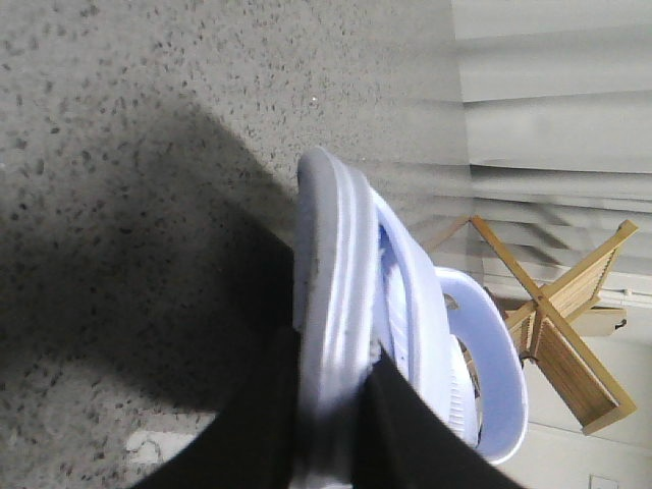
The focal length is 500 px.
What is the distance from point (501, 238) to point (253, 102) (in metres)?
1.030

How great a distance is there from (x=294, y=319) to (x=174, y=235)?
0.161ft

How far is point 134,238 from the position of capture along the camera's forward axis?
14.7 cm

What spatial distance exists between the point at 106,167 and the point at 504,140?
0.742 metres

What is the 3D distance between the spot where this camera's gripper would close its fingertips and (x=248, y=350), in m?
0.105

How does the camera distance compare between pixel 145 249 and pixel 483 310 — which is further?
pixel 483 310

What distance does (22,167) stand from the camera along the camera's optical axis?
113 millimetres

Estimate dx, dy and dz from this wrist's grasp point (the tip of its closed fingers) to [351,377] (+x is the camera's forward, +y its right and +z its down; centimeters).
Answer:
(-2.5, 0.5, -0.5)

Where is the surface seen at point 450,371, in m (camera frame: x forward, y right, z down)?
(0.143, 0.035, 0.042)

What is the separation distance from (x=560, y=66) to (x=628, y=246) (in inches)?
22.64

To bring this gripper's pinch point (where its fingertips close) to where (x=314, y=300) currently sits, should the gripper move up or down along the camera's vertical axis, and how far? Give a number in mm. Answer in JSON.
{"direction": "up", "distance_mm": 18}

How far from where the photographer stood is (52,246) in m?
0.122

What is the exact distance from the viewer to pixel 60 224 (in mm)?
124

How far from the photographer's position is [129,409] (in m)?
0.152

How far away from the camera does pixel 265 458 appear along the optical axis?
0.217ft

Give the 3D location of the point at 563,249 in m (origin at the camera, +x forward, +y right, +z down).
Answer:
(1.106, 0.519, 0.055)

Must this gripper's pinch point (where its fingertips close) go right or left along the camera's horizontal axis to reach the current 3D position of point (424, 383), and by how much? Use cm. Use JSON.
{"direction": "right", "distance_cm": 2.6}

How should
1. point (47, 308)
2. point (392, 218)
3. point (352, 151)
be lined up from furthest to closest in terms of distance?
point (352, 151) → point (392, 218) → point (47, 308)

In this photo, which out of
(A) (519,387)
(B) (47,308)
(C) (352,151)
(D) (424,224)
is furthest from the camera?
(D) (424,224)

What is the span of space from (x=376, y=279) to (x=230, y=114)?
105 millimetres

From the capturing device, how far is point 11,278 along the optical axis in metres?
0.113

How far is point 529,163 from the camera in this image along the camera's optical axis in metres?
0.847

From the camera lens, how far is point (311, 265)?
4.13 inches

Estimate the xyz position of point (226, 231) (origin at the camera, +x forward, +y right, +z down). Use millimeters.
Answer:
(190, -38, 3)

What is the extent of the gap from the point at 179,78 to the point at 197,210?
43 millimetres

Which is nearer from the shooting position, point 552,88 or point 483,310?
point 483,310
